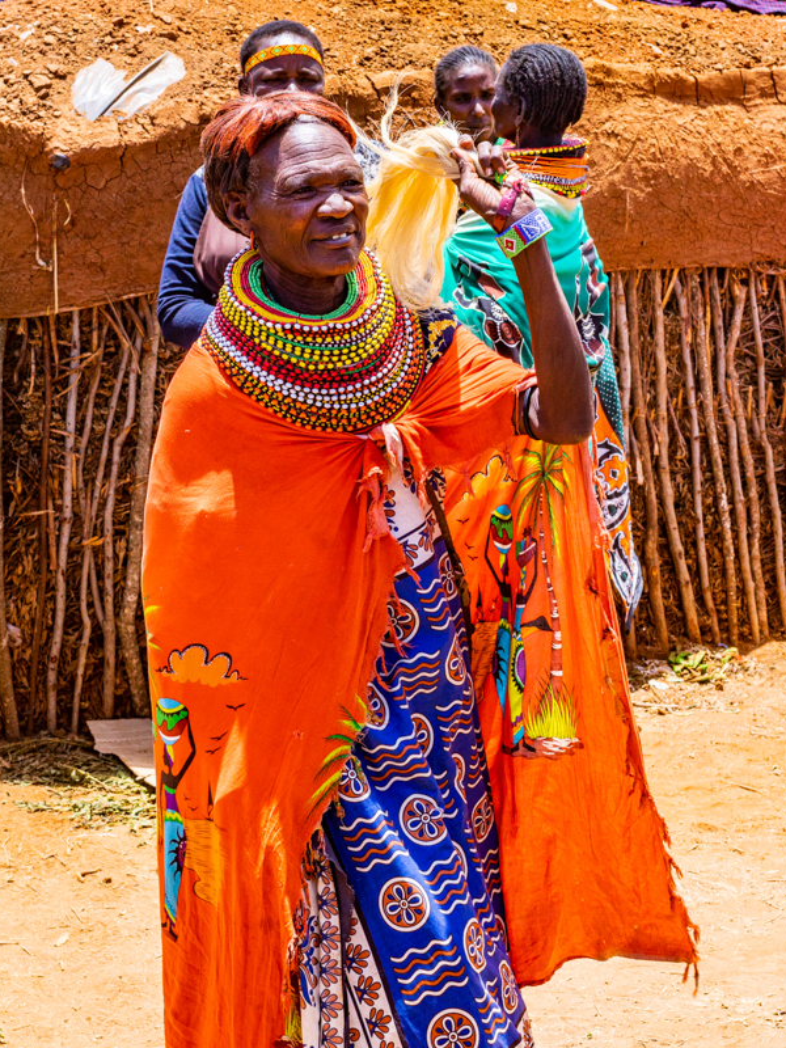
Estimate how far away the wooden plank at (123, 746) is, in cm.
593.8
